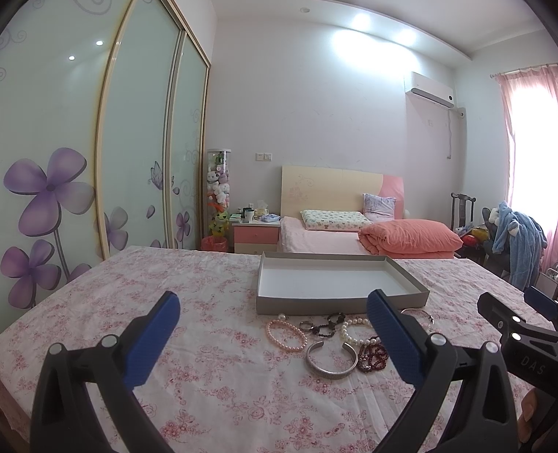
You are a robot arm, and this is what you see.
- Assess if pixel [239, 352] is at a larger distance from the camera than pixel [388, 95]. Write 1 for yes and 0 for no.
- 0
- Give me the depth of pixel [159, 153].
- 140 cm
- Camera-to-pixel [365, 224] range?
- 204 cm
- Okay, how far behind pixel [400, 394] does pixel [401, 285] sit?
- 27 cm
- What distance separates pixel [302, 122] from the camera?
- 232 cm
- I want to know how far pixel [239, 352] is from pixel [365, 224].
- 199 cm
